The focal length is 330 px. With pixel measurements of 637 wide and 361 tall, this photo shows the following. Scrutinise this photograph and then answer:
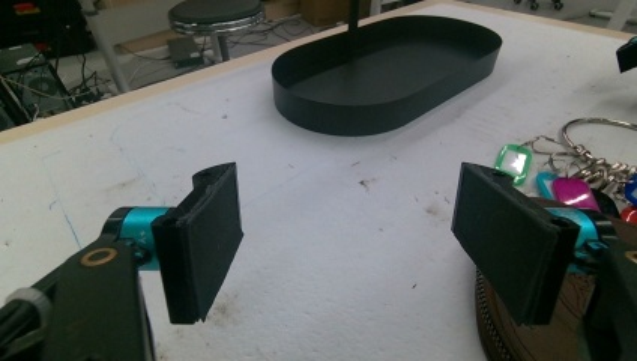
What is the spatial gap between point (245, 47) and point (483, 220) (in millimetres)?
2405

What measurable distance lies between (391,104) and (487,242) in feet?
0.641

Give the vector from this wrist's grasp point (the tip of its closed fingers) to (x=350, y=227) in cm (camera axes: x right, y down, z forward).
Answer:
(1.1, 2.2, 9.4)

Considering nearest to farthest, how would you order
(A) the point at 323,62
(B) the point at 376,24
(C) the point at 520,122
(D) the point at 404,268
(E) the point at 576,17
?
(D) the point at 404,268 → (C) the point at 520,122 → (A) the point at 323,62 → (B) the point at 376,24 → (E) the point at 576,17

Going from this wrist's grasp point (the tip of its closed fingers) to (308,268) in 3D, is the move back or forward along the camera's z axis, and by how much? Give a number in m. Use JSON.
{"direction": "forward", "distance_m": 0.072}

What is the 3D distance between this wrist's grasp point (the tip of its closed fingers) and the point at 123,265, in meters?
0.070

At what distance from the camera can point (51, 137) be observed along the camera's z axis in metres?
0.293

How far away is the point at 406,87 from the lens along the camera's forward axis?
13.75 inches

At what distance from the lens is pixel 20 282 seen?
0.182 m

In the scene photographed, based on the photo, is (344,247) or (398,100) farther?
(398,100)

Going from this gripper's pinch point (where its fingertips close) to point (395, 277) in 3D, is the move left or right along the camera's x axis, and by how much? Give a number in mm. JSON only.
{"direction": "right", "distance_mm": 33}

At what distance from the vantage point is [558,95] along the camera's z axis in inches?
13.13

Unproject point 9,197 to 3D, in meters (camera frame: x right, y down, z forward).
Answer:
(-0.223, 0.012, 0.234)

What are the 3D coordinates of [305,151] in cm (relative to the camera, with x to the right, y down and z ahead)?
(-1.1, -2.4, 26.9)

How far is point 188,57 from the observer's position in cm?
194.8

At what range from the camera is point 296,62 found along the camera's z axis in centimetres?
36.1

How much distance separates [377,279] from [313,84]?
23.9cm

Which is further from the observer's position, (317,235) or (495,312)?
(317,235)

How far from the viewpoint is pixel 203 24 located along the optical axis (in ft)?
3.238

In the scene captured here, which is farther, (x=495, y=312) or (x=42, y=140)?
(x=42, y=140)

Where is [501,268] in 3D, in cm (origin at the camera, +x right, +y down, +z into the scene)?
(4.9, 2.3, 8.7)

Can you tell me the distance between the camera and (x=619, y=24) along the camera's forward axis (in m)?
2.054

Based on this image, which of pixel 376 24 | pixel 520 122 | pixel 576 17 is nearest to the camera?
pixel 520 122

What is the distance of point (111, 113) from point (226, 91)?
4.52 inches

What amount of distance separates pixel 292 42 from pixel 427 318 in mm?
433

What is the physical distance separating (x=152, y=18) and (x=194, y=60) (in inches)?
17.03

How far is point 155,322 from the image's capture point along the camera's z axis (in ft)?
0.537
